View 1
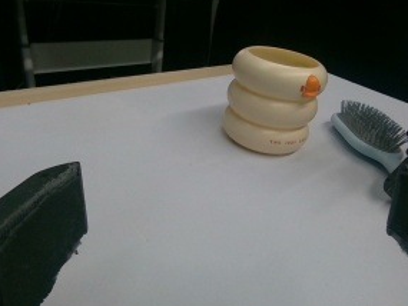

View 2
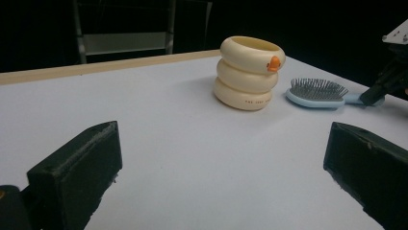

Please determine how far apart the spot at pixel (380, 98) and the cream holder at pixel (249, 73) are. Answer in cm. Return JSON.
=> {"value_cm": 30.0}
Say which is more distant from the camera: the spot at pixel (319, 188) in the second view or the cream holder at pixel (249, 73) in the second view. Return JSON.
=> {"value": "cream holder at pixel (249, 73) in the second view"}
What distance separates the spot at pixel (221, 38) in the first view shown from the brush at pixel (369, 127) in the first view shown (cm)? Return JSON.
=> {"value_cm": 145.9}
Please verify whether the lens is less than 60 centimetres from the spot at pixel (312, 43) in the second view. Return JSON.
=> {"value": false}
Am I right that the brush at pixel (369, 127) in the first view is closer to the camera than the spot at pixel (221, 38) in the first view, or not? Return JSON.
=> {"value": true}
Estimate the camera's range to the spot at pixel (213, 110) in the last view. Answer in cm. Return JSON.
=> {"value_cm": 33.4}
